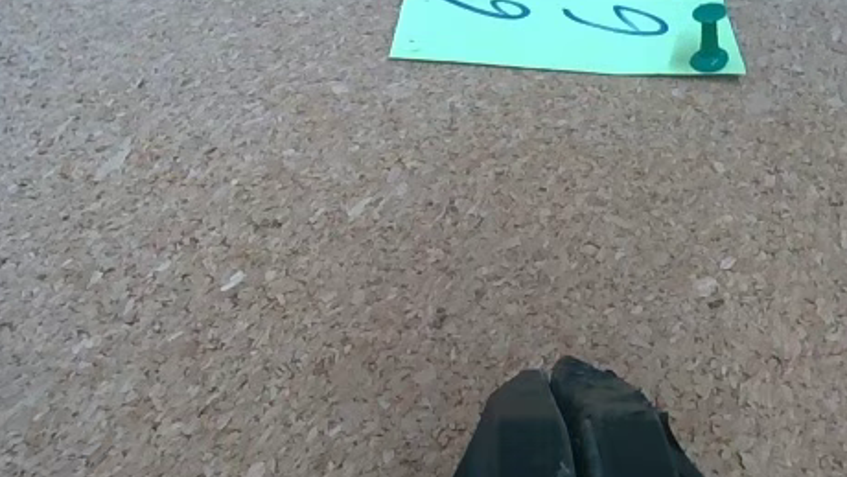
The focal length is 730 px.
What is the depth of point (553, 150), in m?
0.142
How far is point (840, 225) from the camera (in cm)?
13.0
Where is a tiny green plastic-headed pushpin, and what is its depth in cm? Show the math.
Location: (707, 39)
Endpoints: (708, 2), (708, 72)
Span in pixels = 72 - 2 = 70 px
Real span ≈ 1.4 cm
Distance = focal length * real span / span in pixels = 730 * 1.4 / 70 = 14.6 cm
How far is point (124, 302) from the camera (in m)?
0.118
